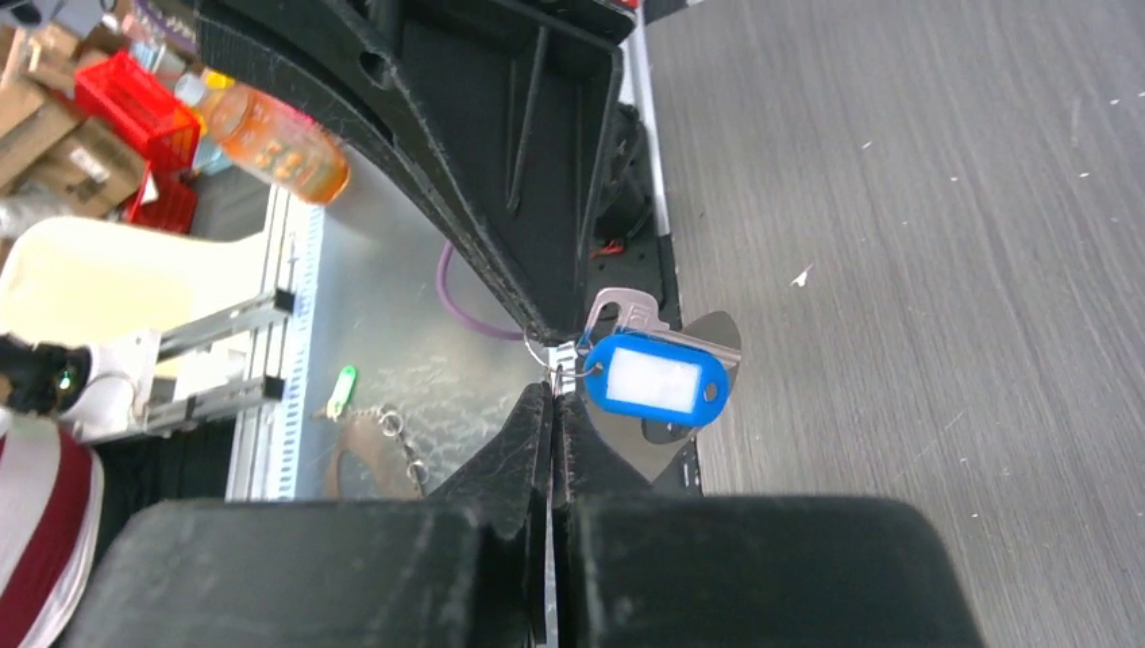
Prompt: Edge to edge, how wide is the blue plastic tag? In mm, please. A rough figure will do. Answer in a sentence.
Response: I'd put it at 22 mm.

